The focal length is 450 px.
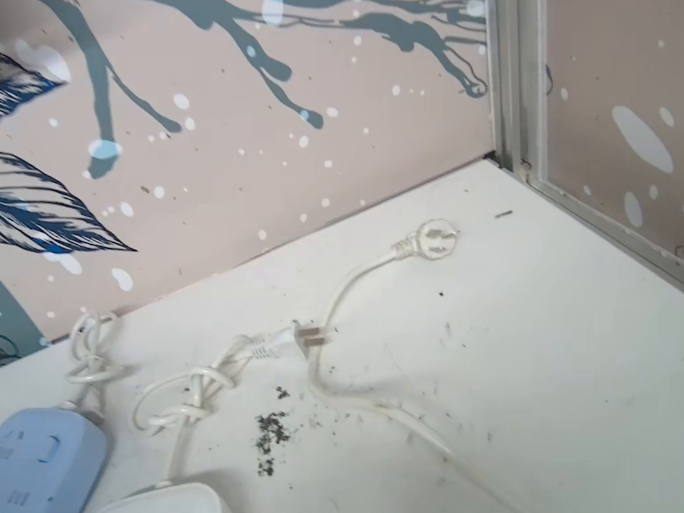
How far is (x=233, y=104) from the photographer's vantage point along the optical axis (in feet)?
1.456

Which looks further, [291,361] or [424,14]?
[424,14]

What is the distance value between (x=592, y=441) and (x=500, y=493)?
0.057m

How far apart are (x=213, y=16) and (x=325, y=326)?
275 mm

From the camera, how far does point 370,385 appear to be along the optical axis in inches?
12.26

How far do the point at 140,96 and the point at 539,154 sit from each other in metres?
0.414

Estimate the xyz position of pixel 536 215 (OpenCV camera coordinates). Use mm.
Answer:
(164, -31, 410)

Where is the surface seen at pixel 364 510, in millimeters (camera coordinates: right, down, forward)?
(12, 135, 246)

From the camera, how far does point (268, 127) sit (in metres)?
0.463

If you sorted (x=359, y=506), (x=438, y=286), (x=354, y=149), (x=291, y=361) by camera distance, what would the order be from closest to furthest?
(x=359, y=506) → (x=291, y=361) → (x=438, y=286) → (x=354, y=149)

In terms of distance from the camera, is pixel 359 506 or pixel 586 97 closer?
pixel 359 506

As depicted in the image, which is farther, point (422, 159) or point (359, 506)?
point (422, 159)

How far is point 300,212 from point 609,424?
349 millimetres

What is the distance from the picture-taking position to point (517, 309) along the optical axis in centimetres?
33.4

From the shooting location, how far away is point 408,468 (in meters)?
0.259

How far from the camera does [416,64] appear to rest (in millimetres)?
477

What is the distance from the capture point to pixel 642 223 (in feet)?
1.375

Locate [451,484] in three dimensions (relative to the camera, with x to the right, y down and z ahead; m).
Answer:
(0.059, 0.119, 0.247)

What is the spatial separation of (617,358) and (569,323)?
35 millimetres

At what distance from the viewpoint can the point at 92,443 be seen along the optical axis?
0.295m

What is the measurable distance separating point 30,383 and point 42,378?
1.3 cm

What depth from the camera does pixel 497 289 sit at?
13.90 inches

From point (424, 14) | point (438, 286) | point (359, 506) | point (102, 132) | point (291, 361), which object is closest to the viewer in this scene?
point (359, 506)
